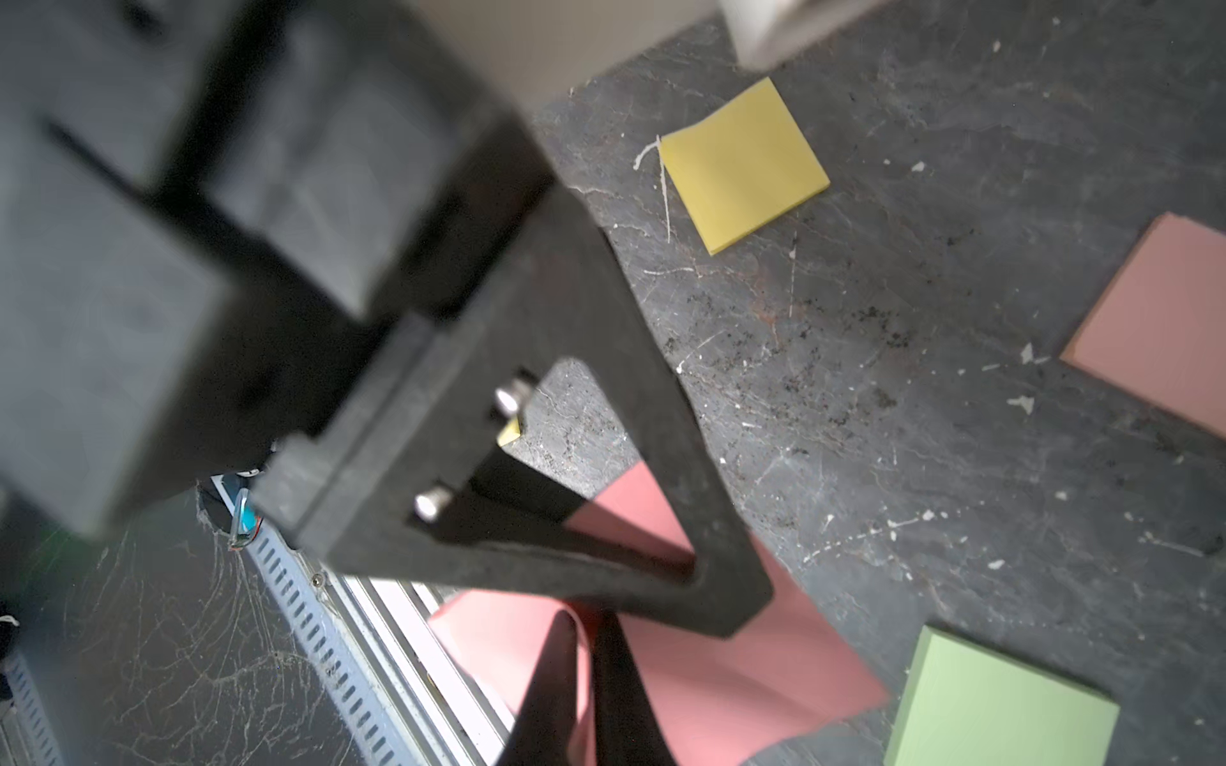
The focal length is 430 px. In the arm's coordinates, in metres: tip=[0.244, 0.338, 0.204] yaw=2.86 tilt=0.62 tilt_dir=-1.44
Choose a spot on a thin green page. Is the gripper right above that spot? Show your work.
Thin green page: at (985, 708)
Going straight down, the gripper lands at: (593, 629)
Offset right in the picture ≈ 0.156 m
Offset up in the picture ≈ -0.091 m
Picture right, in the arm's axes = (cos(yaw), sin(yaw)) = (cos(2.86), sin(2.86)) = (-0.961, 0.278)
Picture up, in the arm's axes = (-sin(yaw), cos(yaw)) = (-0.278, -0.961)
Move = offset right * picture right + offset up * picture up = 0.156 * (-0.961, 0.278) + (-0.091) * (-0.278, -0.961) = (-0.125, 0.131) m
Goal = tip + move = (0.244, 0.338) + (-0.125, 0.131) = (0.119, 0.469) m
Distance to move = sqrt((-0.125)^2 + 0.131^2) = 0.181 m
Lined up (within 0.02 m)? 0.181 >= 0.02, so no
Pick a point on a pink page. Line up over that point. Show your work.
Pink page: at (738, 692)
Going straight down, the gripper lands at: (593, 629)
Offset right in the picture ≈ 0.031 m
Offset up in the picture ≈ -0.012 m
Picture right, in the arm's axes = (cos(yaw), sin(yaw)) = (cos(2.86), sin(2.86)) = (-0.961, 0.278)
Picture up, in the arm's axes = (-sin(yaw), cos(yaw)) = (-0.278, -0.961)
Move = offset right * picture right + offset up * picture up = 0.031 * (-0.961, 0.278) + (-0.012) * (-0.278, -0.961) = (-0.026, 0.020) m
Goal = tip + move = (0.244, 0.338) + (-0.026, 0.020) = (0.218, 0.358) m
Distance to move = sqrt((-0.026)^2 + 0.020^2) = 0.033 m
Lined up before the move (within 0.02 m)? 0.033 >= 0.02, so no
